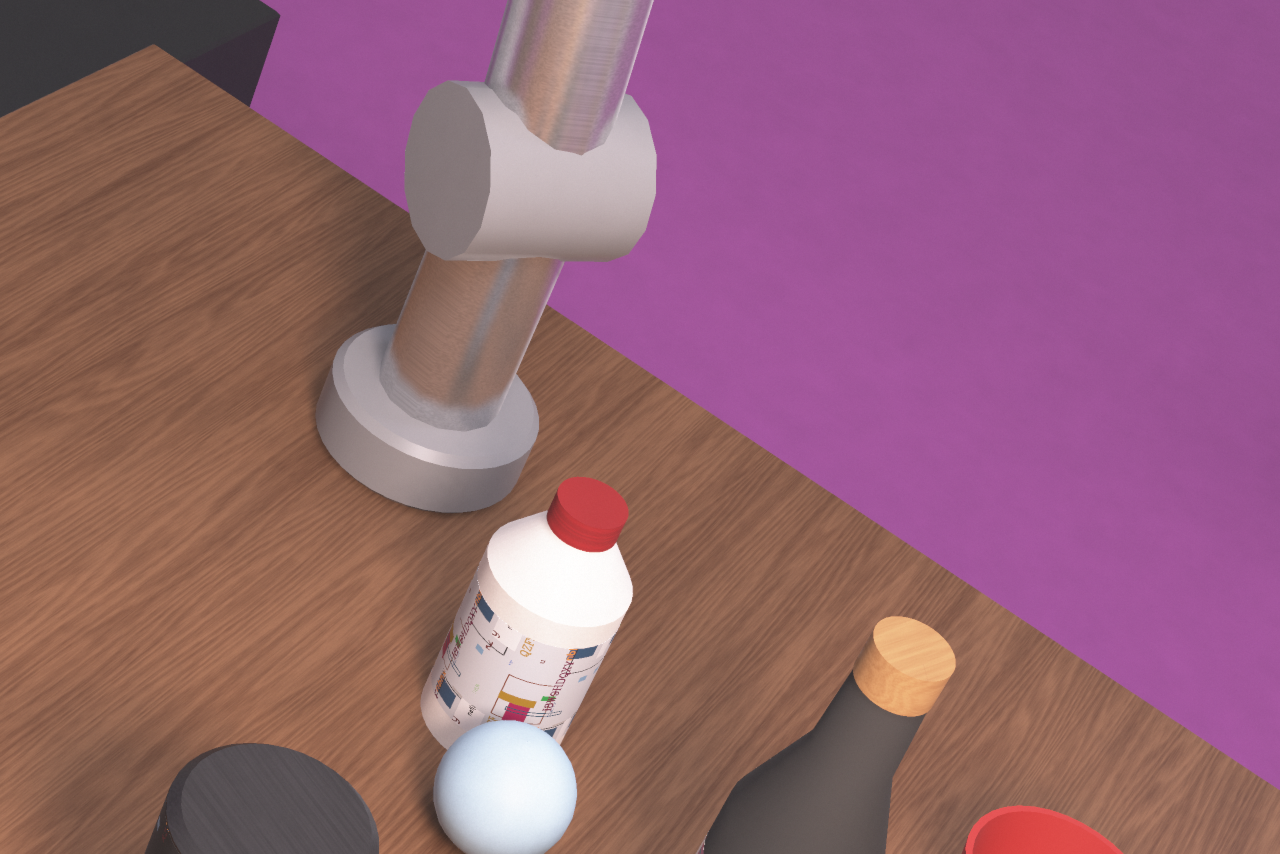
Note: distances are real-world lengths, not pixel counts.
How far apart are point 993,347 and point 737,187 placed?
371mm

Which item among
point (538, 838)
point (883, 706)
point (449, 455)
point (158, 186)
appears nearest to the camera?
point (883, 706)

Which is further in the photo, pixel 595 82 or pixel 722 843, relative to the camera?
pixel 595 82

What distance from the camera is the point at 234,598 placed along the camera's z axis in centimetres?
116.7

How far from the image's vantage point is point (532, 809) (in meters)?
1.071

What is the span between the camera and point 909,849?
1201 mm

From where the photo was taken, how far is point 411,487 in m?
1.242

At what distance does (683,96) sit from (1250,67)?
113.3 centimetres

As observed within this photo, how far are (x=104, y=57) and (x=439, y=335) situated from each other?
153.9cm

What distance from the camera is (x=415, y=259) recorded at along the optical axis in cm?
140.4

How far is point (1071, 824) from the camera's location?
3.703 feet

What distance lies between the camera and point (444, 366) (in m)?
1.228

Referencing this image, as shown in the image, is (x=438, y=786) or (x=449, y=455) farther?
(x=449, y=455)

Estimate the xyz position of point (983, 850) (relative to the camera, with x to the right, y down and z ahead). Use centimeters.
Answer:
(13.9, 17.2, 112.4)

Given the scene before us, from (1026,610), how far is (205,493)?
6.093ft

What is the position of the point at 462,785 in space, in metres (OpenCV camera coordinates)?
(-0.069, 0.139, 1.073)

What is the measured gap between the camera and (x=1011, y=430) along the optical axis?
10.556 ft

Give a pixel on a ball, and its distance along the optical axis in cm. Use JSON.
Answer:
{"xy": [505, 790], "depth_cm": 106.8}
